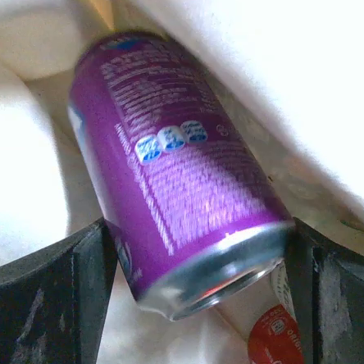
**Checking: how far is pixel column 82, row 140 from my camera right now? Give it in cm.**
13.0

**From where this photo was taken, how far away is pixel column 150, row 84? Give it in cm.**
12.0

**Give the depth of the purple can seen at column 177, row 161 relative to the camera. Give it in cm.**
10.5

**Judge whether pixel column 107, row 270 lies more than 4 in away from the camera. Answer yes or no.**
yes

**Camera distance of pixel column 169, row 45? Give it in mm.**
134

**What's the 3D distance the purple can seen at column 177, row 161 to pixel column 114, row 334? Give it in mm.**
128

